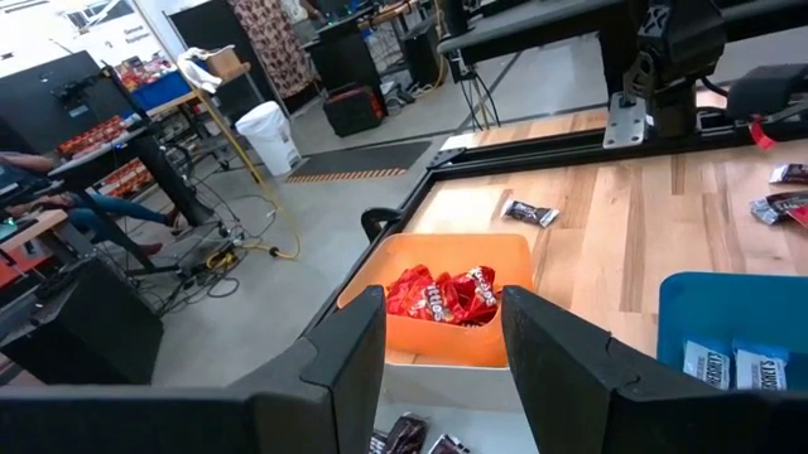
Input: If the gripper were to line up with the orange tray near 450,252, would it shift left or right?
Output: right
Input: How far should the end effector advance along its axis to be level with the orange tray near 450,252 (millimeters)? A rough figure will do.
Output: 344
